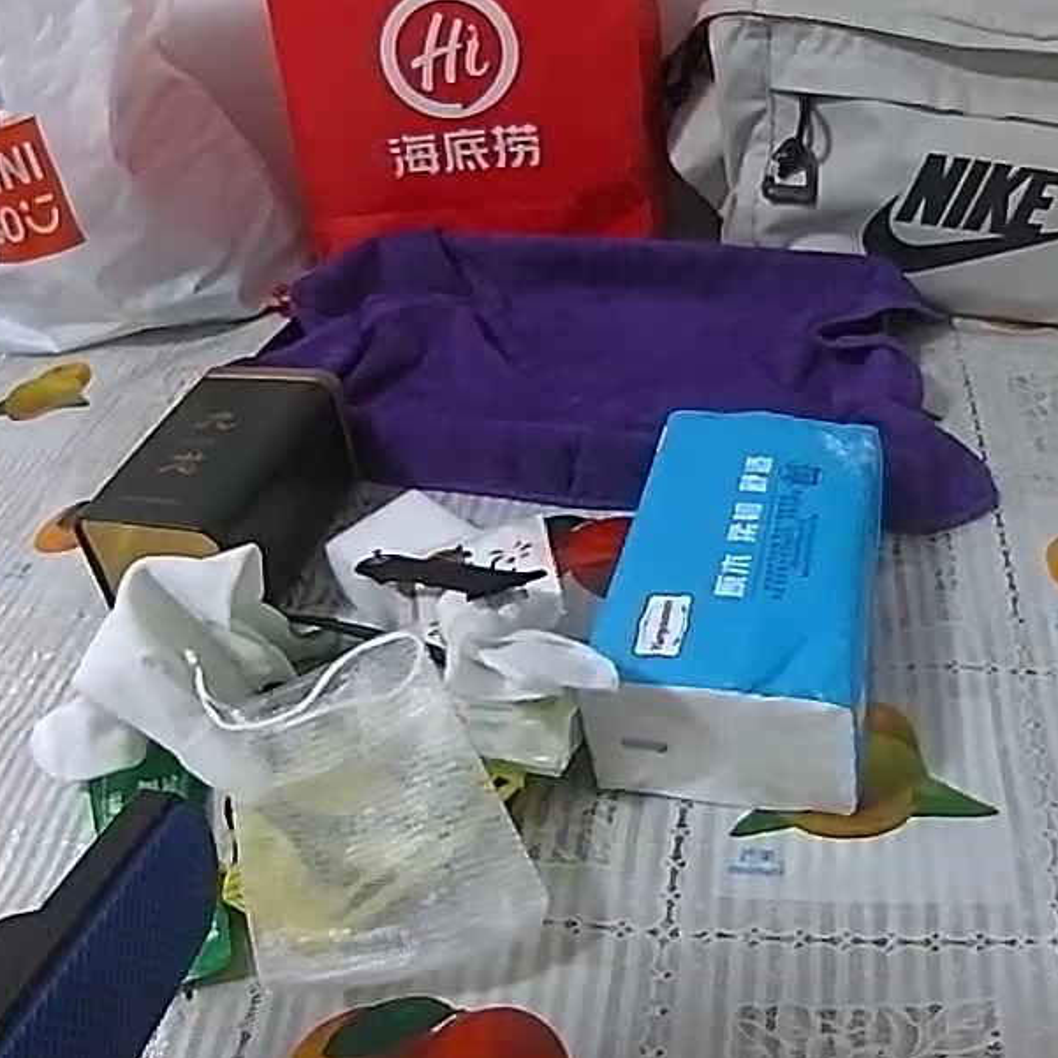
Prompt: Compared to 20 centimetres, is the blue tissue pack wider? Write 1 for yes and 0 for no.
Response: 0

Prompt: Which one is deeper in the image, the red paper bag seen at (462, 13) or the blue tissue pack?
Response: It's the red paper bag.

Prompt: Depth reading at the white plastic bag seen at (101, 203)?
Response: Its depth is about 57.2 centimetres.

Prompt: How far away does the purple towel sit from the point where this was shot?
Response: Maybe 58.6 centimetres.

